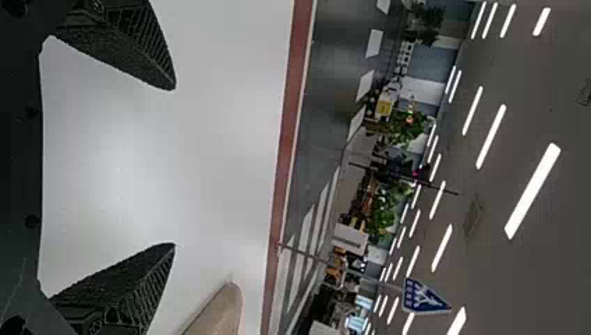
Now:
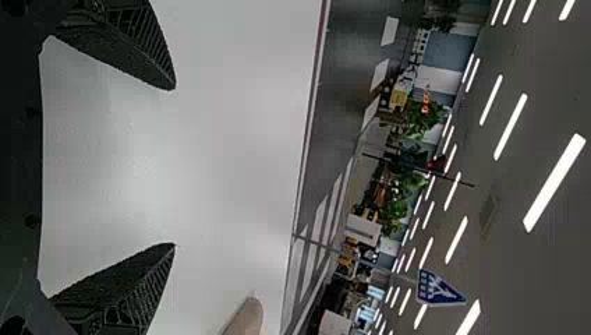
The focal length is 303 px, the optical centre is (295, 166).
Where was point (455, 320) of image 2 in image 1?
[441, 328]
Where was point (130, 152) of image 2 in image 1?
[84, 157]
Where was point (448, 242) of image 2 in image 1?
[434, 250]
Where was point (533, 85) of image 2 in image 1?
[510, 96]
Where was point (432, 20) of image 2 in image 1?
[415, 33]
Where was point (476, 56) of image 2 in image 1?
[457, 68]
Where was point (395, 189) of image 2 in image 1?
[382, 198]
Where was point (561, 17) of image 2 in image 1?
[534, 32]
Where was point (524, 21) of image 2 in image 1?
[501, 36]
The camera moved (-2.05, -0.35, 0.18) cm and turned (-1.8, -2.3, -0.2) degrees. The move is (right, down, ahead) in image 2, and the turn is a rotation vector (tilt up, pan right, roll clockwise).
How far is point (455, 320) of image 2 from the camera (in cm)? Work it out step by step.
Match in image 1: (441, 328)
Lens distortion: small
Without the rotation = (441, 328) rotated by (1.8, 2.3, 0.2) degrees = (453, 320)
Shift in x = 453 − 455 = -2 px, too small to triangulate
Depth ≈ 490.4 cm
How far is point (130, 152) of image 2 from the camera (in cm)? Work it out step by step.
Match in image 1: (84, 157)
Lens distortion: small
Without the rotation = (84, 157) rotated by (1.8, 2.3, 0.2) degrees = (101, 147)
Shift in x = 101 − 130 = -29 px
Pixels from centre = 101 − 295 = -194 px
Depth = (focal length × move right − pixels from centre × move ahead) ÷ shift = (303 × (-2.05) − (-194) × 0.18) ÷ (-29) = (-621.15 − (-34.92)) ÷ (-29) = -586.23 ÷ (-29) = 20.2 cm
